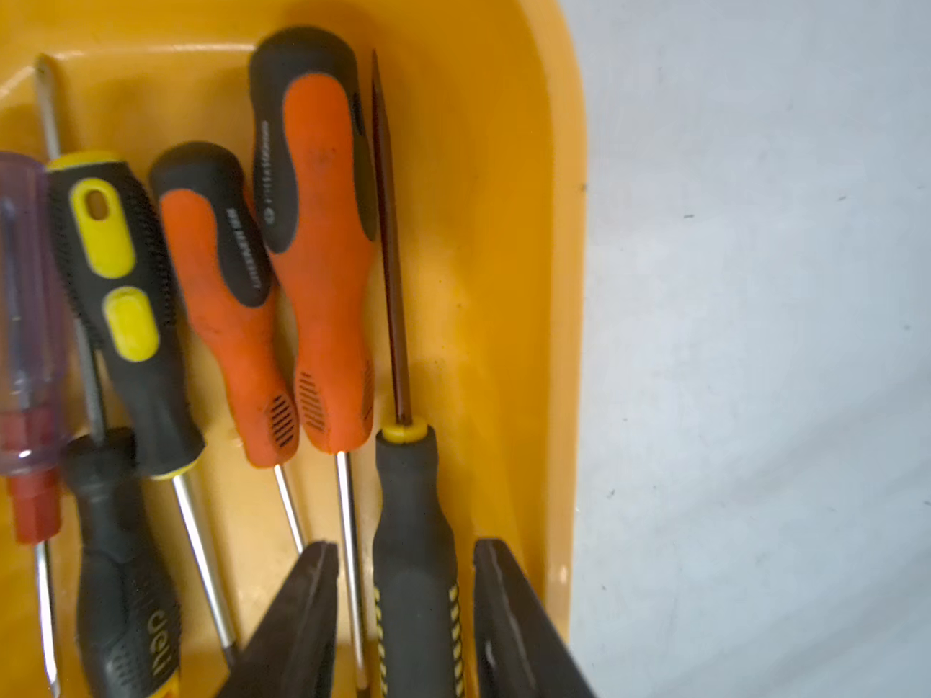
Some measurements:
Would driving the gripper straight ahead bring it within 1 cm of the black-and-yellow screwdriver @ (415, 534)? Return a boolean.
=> false
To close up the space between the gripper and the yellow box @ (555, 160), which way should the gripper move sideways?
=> right
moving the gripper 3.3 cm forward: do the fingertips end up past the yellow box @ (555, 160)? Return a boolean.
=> true
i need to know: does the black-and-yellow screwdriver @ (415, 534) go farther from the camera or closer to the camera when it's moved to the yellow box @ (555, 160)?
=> closer
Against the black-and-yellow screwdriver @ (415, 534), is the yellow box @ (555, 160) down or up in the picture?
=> up
